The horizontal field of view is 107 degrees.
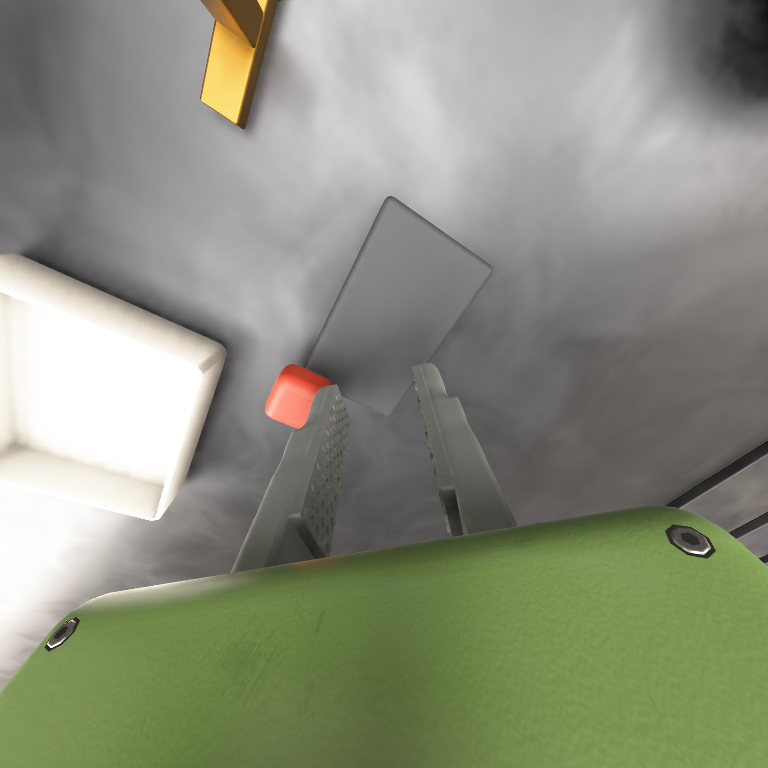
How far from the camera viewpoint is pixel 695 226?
0.138 meters

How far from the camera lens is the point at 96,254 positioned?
132mm

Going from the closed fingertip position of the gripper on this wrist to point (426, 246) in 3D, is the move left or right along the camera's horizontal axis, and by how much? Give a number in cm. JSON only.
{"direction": "right", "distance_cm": 2.1}

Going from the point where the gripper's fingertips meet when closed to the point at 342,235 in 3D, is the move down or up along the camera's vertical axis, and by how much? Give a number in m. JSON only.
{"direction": "up", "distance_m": 0.069}

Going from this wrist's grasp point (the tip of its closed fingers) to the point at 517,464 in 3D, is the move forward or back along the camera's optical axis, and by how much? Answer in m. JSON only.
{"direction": "forward", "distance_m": 0.069}

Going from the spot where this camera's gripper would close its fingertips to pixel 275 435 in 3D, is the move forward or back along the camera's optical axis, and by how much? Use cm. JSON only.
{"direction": "forward", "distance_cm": 4.5}

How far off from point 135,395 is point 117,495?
0.073m

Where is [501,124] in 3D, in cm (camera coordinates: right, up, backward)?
(4.8, 10.7, -11.5)

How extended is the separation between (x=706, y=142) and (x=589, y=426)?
15.6cm

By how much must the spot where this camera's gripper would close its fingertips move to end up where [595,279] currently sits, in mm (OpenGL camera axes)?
(114, 54, -2)

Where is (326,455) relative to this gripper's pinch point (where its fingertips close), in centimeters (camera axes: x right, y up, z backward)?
(-1.8, -2.6, 4.9)

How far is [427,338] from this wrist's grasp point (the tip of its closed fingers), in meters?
0.034

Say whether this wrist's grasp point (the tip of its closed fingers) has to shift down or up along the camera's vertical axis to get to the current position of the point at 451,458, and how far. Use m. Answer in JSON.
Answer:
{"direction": "down", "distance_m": 0.020}

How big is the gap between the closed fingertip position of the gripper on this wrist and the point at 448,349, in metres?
0.048

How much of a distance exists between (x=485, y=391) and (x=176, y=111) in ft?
0.646

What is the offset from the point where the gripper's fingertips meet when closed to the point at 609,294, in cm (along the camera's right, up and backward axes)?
(12.5, 4.8, -0.6)

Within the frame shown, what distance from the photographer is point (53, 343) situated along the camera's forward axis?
5.85 inches

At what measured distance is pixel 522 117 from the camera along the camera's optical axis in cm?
11.5

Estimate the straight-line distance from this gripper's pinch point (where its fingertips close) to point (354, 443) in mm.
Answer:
70

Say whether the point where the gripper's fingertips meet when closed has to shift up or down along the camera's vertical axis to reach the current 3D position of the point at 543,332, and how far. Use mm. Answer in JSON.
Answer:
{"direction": "up", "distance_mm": 29}
